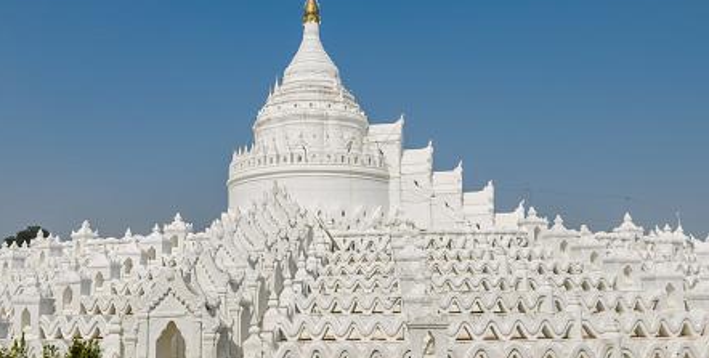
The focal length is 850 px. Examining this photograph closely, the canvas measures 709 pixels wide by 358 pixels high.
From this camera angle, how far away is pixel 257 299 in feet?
96.3

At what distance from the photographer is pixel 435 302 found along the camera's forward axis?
92.2ft

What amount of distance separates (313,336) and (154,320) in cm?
498

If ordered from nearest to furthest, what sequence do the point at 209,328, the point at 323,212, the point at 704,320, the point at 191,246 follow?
the point at 209,328, the point at 704,320, the point at 191,246, the point at 323,212

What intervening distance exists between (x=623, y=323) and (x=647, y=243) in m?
21.0

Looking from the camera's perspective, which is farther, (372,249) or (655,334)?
(372,249)

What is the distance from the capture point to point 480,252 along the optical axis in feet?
123

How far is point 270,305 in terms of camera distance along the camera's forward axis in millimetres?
28585

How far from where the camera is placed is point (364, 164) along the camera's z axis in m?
51.1

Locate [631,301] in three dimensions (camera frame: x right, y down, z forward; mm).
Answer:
(9874, 4356, 31534)

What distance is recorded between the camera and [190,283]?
26091 mm

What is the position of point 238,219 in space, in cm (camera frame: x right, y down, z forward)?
(-572, 198, 4180)

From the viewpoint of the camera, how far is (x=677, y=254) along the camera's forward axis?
1832 inches

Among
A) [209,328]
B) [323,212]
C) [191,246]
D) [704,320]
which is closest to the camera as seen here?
[209,328]

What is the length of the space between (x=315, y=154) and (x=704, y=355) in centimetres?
2760

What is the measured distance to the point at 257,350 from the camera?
24845mm

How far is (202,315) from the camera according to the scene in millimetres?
25184

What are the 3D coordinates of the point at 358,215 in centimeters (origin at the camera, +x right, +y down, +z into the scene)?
(21, 206, 4794)

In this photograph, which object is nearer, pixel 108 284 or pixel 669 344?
pixel 669 344

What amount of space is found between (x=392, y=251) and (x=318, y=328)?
37.5ft

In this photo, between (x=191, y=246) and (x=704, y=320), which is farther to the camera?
(x=191, y=246)

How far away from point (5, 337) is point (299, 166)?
2381cm

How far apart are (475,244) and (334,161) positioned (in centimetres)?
1245
